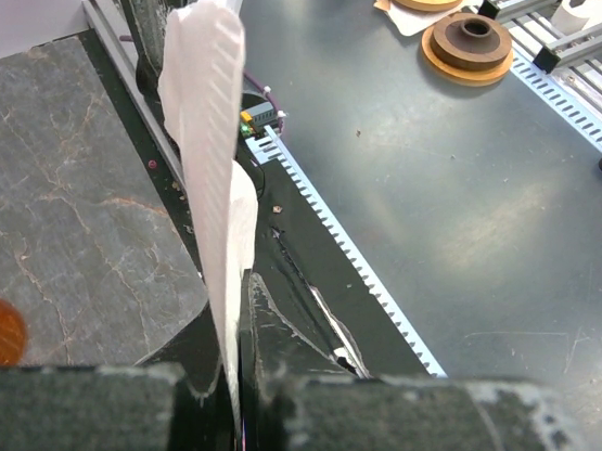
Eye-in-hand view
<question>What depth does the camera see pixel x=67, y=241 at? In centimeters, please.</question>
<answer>It's 45.9 cm away.</answer>
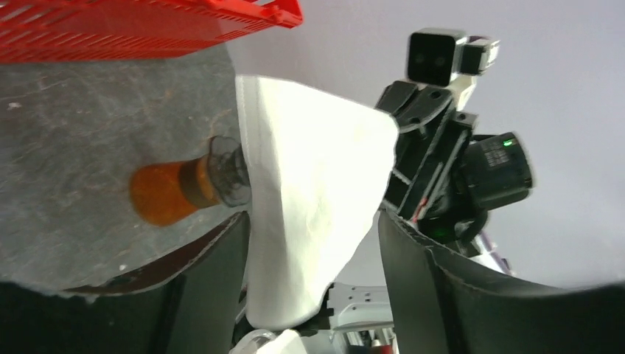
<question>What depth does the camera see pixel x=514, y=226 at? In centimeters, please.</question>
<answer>It's 72.9 cm away.</answer>
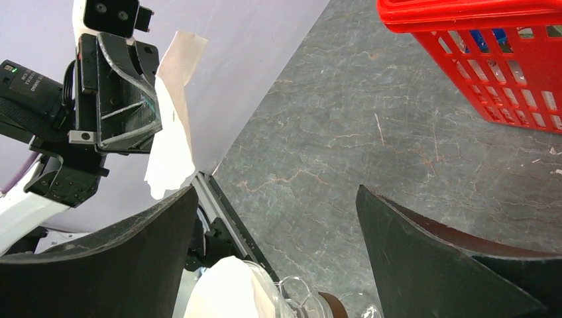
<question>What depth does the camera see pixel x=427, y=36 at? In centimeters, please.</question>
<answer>It's 25.0 cm away.</answer>
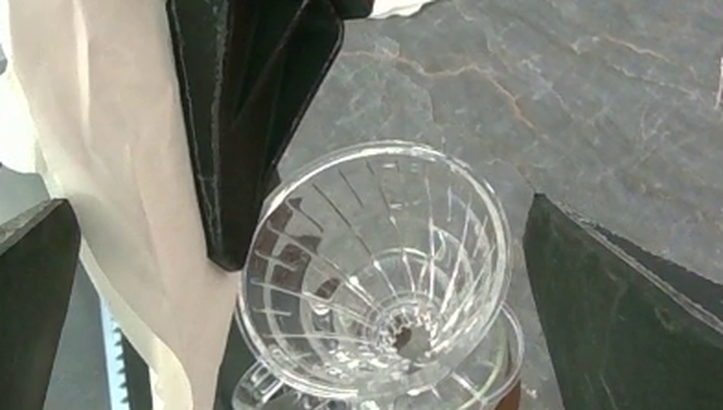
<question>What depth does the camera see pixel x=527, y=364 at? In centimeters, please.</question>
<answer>It's 47.7 cm away.</answer>
